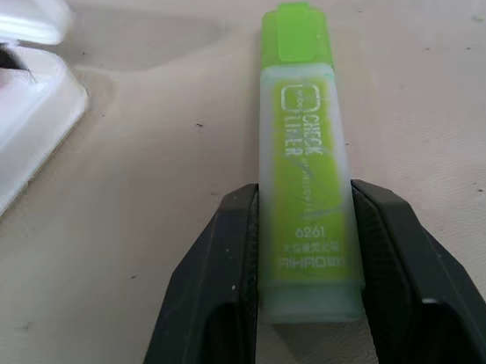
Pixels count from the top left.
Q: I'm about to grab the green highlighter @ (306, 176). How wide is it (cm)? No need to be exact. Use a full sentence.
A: The estimated width of the green highlighter @ (306, 176) is 2 cm.
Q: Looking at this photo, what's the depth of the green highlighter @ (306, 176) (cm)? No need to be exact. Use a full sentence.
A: The distance between the lens and the green highlighter @ (306, 176) is 9 cm.
